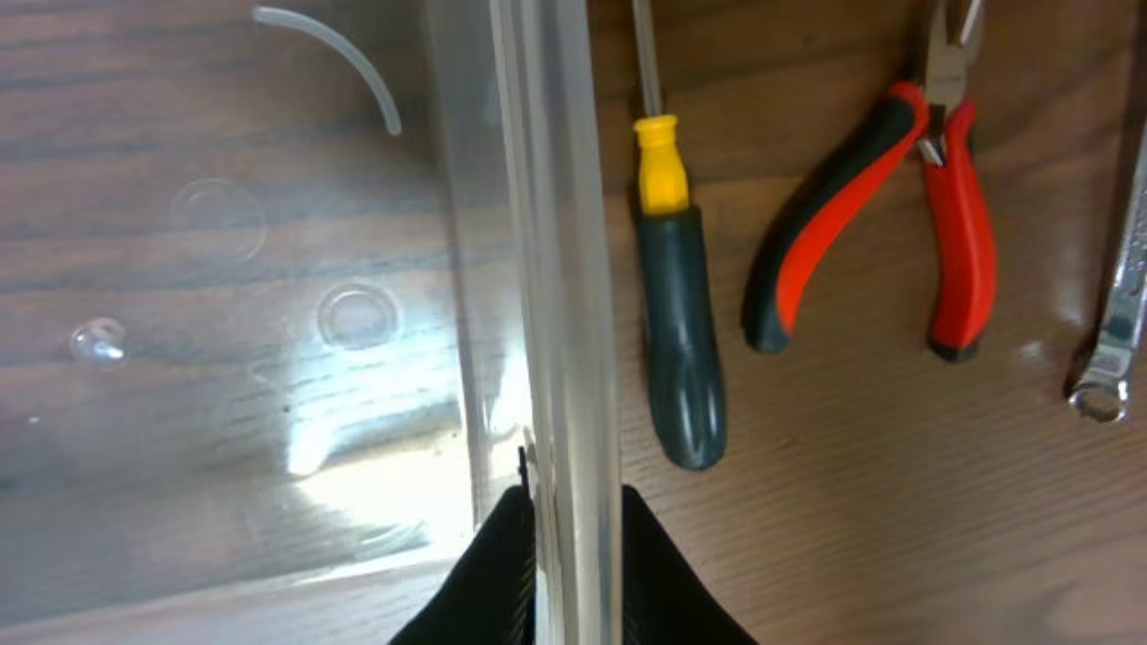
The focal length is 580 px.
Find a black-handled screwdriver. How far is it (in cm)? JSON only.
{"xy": [687, 382], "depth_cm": 15.7}
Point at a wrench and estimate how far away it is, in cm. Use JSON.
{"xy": [1101, 393], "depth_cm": 21.5}
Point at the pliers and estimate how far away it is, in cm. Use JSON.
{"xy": [925, 115], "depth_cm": 15.6}
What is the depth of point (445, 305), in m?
0.155
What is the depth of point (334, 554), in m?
0.170
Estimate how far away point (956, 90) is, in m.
0.158
